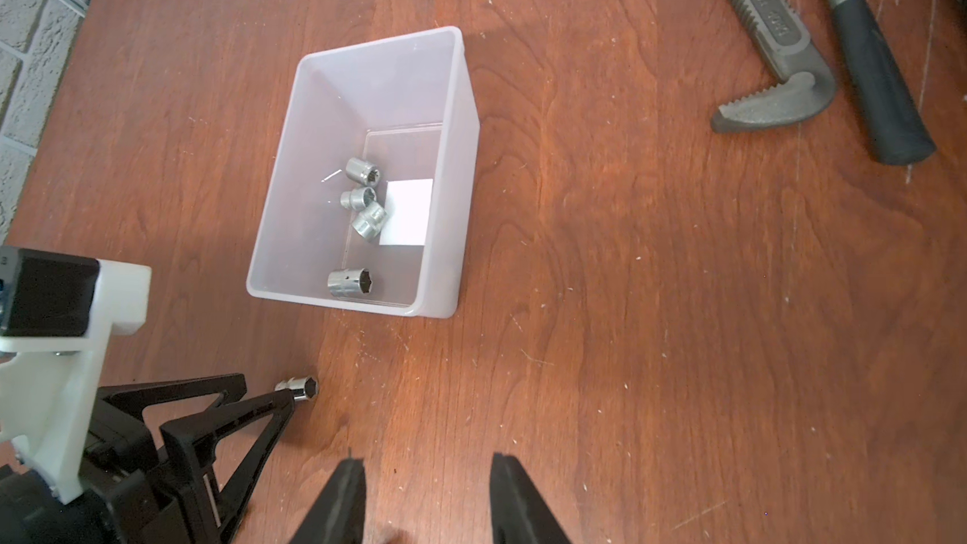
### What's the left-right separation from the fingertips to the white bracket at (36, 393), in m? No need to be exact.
left 0.16 m

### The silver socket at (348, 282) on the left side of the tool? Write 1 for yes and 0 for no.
1

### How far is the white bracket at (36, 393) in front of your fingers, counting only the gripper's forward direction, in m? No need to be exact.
0.05 m

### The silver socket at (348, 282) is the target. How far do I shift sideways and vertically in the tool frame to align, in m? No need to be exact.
left 0.06 m; down 0.04 m

